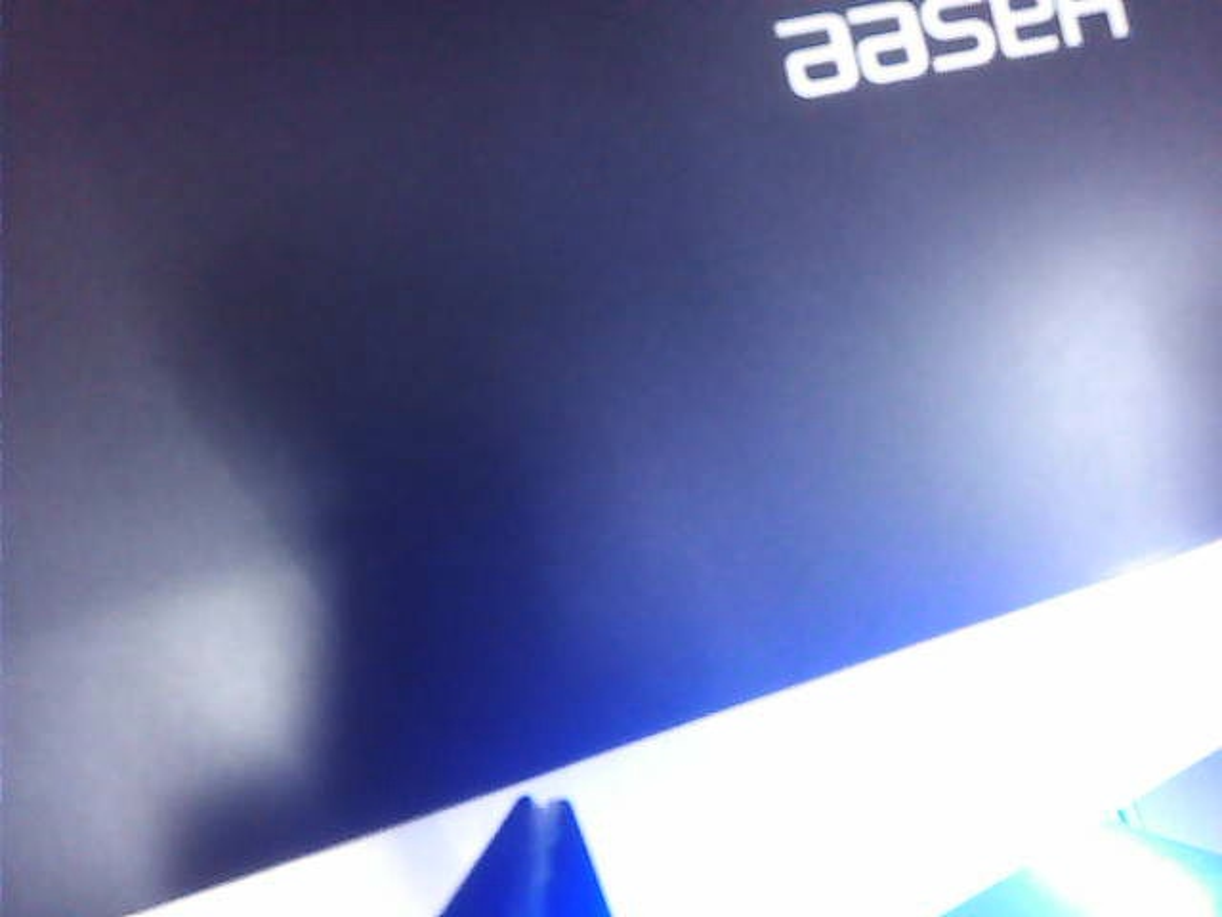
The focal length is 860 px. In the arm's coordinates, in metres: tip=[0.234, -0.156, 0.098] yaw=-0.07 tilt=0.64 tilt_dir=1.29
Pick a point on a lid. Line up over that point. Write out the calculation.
Lid: at (573, 381)
Going straight down, the gripper lands at: (542, 808)
Error right in the image ≈ 0.001 m
Error up in the image ≈ 0.046 m
Image right, in the arm's axes = (cos(yaw), sin(yaw)) = (cos(-0.07), sin(-0.07)) = (0.998, -0.070)
Image up, in the arm's axes = (-sin(yaw), cos(yaw)) = (0.070, 0.998)
Move = error right × image right + error up × image up = 0.001 × (0.998, -0.070) + 0.046 × (0.070, 0.998) = (0.004, 0.046) m
New position = tip + move = (0.234, -0.156) + (0.004, 0.046) = (0.238, -0.110) m
Length of the move = √(0.004² + 0.046²) = 0.046 m
Lined up to begin with (within 0.02 m)? 0.046 ≥ 0.02, so no
